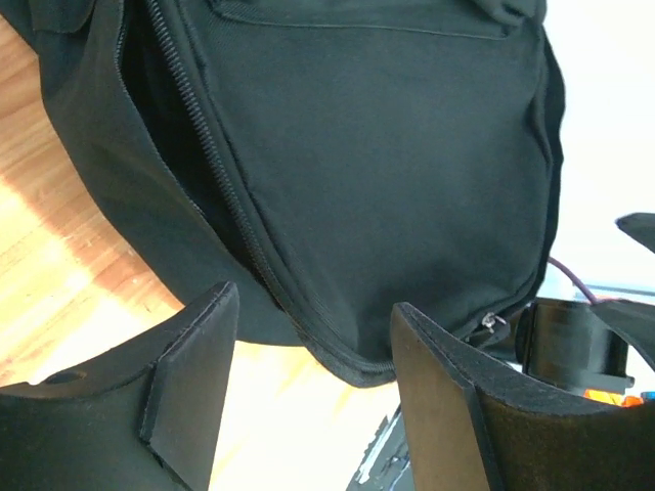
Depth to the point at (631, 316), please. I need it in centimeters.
Depth: 18.9 cm.

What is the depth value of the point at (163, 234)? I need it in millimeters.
About 211 mm.

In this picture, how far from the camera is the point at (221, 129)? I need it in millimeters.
150 mm or so.

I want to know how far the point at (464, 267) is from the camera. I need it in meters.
Looks like 0.275 m.

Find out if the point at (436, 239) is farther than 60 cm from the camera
No.

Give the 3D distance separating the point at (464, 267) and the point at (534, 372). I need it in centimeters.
Estimated: 20.2 cm.

